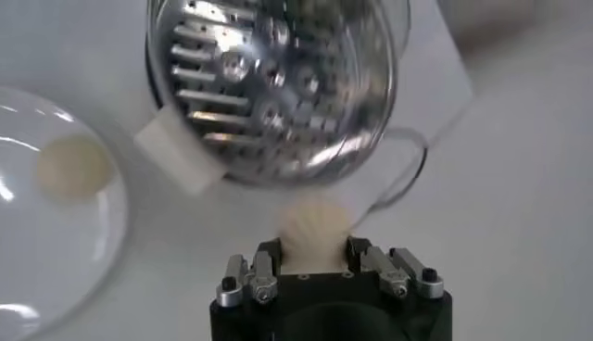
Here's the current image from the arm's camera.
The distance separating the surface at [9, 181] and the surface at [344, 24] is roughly 48.5 centimeters.
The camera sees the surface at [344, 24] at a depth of 42.7 centimeters.
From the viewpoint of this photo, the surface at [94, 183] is 41.7 centimeters away.
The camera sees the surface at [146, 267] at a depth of 47.1 centimeters.
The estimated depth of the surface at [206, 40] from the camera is 35.2 centimeters.
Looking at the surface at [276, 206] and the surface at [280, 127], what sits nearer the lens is the surface at [280, 127].
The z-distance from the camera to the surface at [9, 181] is 38.3 centimeters.
